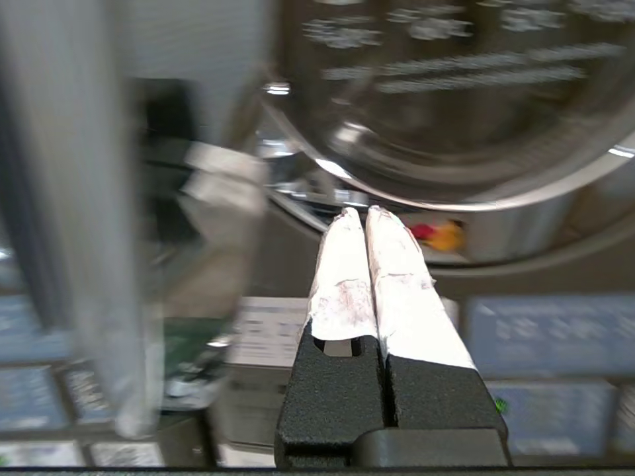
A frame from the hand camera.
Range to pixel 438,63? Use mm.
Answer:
382
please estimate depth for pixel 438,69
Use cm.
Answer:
38
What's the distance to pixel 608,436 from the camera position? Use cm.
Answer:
49
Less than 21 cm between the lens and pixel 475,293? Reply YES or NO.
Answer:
NO
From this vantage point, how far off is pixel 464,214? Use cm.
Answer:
41
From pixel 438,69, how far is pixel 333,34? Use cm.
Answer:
10
